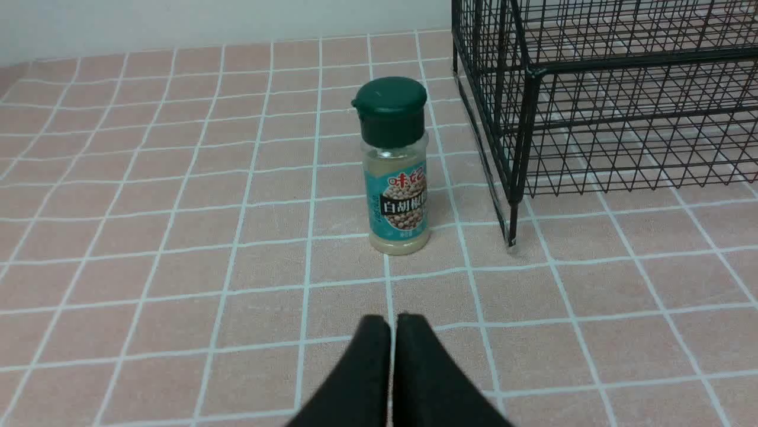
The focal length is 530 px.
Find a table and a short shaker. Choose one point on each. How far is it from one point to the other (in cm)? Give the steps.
Table: at (148, 296), depth ≈ 31.1 cm
Short shaker: at (395, 165), depth ≈ 28.3 cm
Gap across the image ≈ 16.0 cm
Depth gap = 31.1 - 28.3 = 2.8 cm
Straight-line distance = sqrt(gap across the image^2 + depth gap^2) = sqrt(16.0^2 + 2.8^2) = 16.2 cm
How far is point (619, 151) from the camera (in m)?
0.39
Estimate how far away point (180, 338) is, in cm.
28.9
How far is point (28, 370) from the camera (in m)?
0.28
